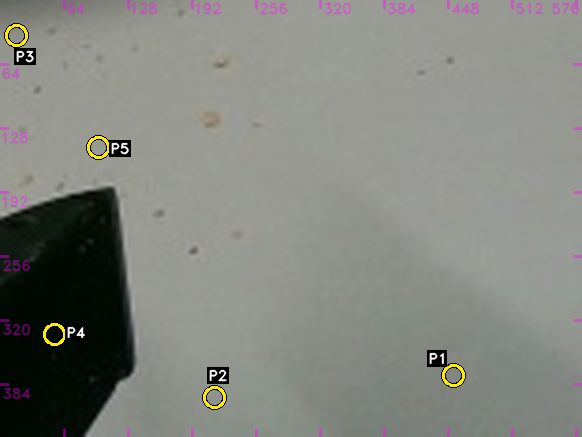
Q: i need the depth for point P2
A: roughly 13cm
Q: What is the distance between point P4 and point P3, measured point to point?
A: roughly 12cm
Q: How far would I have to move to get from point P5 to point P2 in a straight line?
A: roughly 6cm
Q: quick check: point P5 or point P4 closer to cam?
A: point P4
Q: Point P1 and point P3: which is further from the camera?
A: point P3
